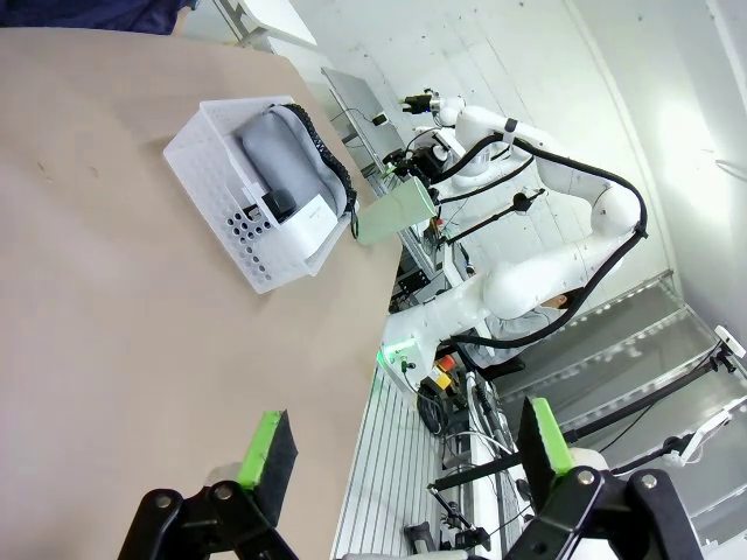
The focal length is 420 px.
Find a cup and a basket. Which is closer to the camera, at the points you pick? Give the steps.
Cup: pixel (397, 210), depth ≈ 82.3 cm
Basket: pixel (235, 223), depth ≈ 42.0 cm
Comparison: 42.0 < 82.3
Closer: basket
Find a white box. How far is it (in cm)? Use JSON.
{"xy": [309, 223], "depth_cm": 48.3}
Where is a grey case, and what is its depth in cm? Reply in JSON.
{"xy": [281, 158], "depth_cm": 56.7}
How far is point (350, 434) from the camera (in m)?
0.496
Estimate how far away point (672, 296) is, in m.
3.368
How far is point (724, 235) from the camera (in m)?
2.342
